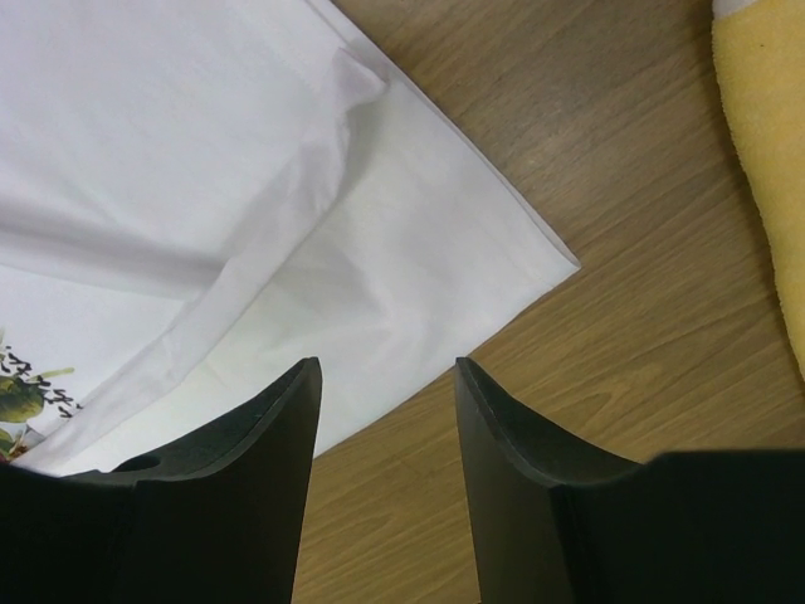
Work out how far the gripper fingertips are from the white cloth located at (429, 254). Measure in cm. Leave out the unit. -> 8.6
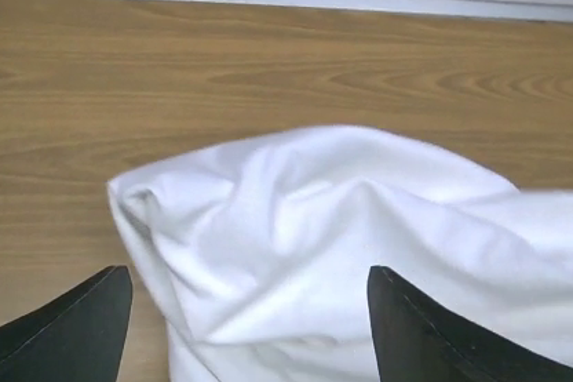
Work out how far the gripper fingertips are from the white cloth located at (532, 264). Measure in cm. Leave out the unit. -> 22.8
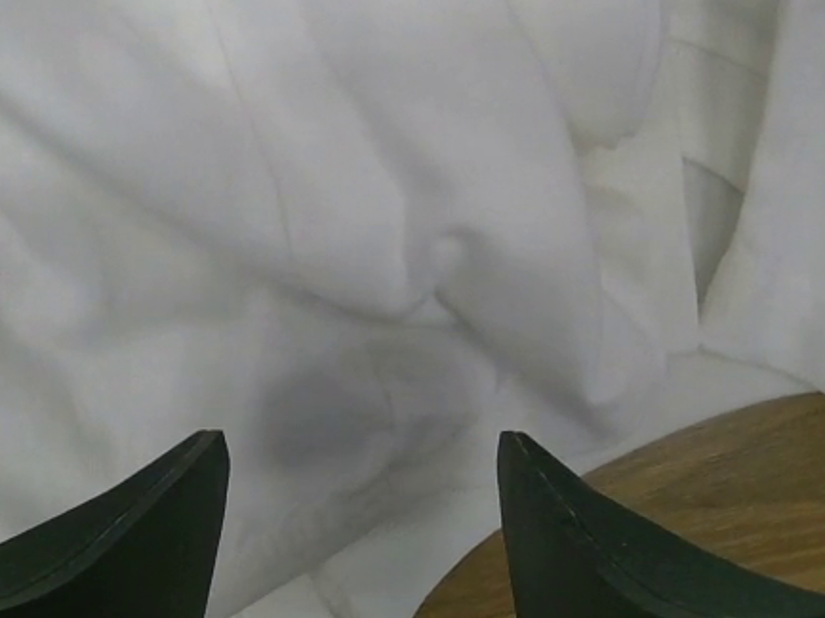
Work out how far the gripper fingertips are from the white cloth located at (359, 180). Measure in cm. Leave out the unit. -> 5.5
